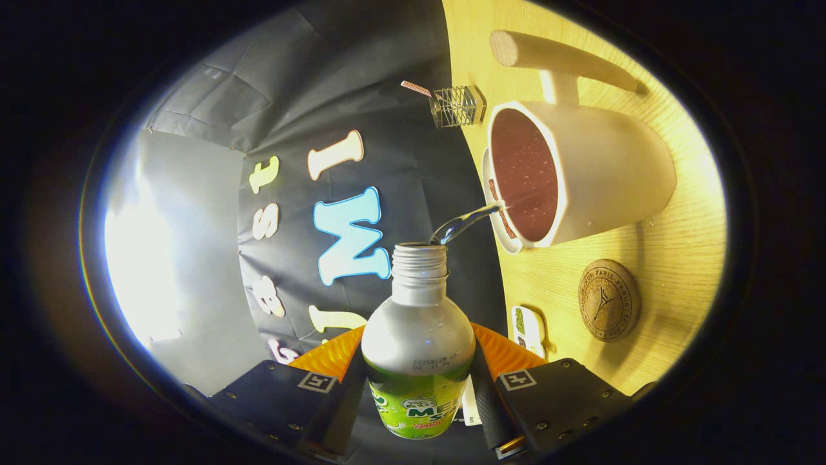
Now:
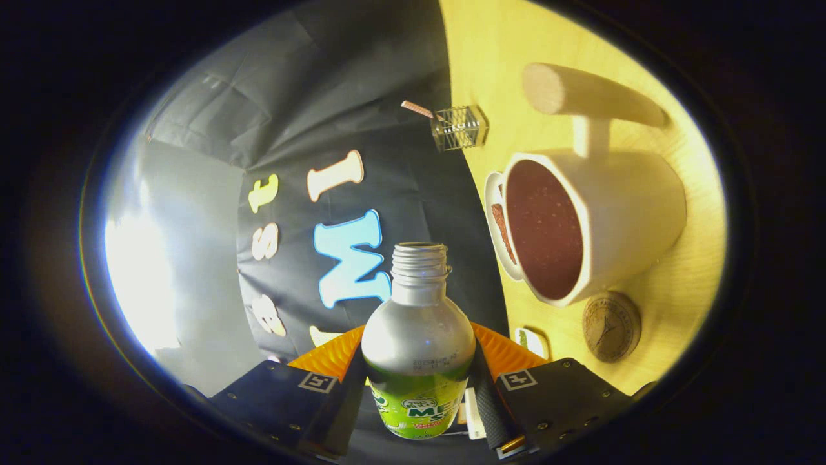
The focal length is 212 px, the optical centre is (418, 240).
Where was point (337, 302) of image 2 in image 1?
[335, 279]
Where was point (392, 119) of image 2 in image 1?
[393, 101]
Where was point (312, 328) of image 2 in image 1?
[311, 307]
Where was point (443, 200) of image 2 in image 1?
[442, 178]
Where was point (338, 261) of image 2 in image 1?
[337, 238]
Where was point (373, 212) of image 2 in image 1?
[372, 189]
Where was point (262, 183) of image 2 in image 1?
[263, 165]
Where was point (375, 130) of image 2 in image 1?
[375, 111]
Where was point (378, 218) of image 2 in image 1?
[377, 195]
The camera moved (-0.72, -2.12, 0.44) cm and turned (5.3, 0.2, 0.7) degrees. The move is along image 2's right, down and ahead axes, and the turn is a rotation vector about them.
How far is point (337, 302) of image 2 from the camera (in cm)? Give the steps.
Match in image 1: (335, 279)
Lens distortion: too large to triangulate
Depth: about 67.1 cm
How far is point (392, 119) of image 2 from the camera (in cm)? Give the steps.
Match in image 1: (393, 101)
Lens distortion: too large to triangulate
Depth: about 75.9 cm
